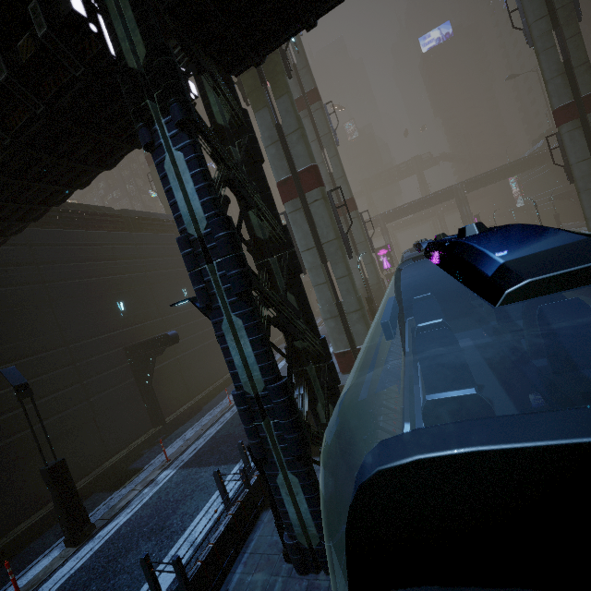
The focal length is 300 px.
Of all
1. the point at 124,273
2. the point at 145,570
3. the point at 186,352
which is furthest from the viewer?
the point at 186,352

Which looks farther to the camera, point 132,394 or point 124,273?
point 124,273

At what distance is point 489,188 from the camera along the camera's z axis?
77.4m

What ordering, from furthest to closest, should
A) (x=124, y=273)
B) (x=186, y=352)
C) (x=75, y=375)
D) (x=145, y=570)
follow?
1. (x=186, y=352)
2. (x=124, y=273)
3. (x=75, y=375)
4. (x=145, y=570)

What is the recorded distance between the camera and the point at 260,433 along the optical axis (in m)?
5.40

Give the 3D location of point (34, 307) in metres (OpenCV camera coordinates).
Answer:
(-12.09, 0.53, 13.70)

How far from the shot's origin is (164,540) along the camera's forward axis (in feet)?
25.3

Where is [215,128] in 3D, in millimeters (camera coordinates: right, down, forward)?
(-2031, -4237, 7512)

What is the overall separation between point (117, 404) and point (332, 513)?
13.7 m

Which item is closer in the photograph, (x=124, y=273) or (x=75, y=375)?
(x=75, y=375)

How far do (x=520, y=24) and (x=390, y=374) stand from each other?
9982 cm

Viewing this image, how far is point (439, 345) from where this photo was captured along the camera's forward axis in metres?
3.38

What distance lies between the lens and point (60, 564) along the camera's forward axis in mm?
8156

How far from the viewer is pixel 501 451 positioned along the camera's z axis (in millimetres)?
714

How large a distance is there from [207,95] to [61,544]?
45.0ft

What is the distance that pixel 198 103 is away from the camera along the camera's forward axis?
54906mm

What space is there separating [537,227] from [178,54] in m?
8.39

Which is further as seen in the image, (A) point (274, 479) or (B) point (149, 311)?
(B) point (149, 311)

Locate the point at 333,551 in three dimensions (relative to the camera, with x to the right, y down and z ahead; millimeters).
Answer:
(675, 4515, 5207)

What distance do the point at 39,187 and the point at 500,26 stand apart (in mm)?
113828

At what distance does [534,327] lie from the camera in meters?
3.42

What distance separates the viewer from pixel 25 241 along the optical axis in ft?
45.8

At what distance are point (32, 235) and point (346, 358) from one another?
16.5 m
